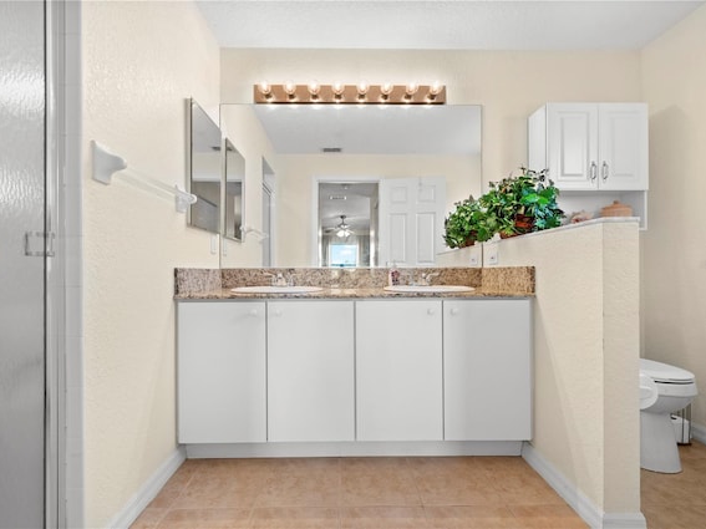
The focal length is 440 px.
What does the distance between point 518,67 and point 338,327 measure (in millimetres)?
2093

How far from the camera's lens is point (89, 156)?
4.37ft

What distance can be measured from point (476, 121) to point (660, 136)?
1.14 meters

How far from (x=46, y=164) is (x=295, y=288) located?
4.47 feet

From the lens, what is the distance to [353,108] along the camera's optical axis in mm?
2721

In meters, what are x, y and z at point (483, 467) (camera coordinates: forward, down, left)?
(2.07, 0.95, -0.61)

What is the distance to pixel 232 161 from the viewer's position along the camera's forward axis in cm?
261

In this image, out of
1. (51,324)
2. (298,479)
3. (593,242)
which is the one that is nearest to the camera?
(51,324)

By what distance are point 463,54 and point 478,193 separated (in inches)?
36.2

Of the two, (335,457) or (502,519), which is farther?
(335,457)

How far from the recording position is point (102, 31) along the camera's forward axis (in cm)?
141

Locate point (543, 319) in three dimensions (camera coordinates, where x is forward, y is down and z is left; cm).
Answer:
(199, 25, -86)

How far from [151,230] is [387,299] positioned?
108 cm

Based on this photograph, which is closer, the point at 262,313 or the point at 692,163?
the point at 262,313

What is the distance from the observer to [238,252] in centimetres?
265

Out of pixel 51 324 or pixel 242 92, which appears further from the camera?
pixel 242 92

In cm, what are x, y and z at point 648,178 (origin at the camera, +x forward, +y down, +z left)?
(270, -52, -179)

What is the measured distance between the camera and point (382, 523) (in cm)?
162

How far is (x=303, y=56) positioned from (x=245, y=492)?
8.15 ft

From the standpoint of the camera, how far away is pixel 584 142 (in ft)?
8.80

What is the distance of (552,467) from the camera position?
6.20ft

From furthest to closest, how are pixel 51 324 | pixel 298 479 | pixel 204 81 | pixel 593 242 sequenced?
pixel 204 81, pixel 298 479, pixel 593 242, pixel 51 324

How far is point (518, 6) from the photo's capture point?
2452 millimetres
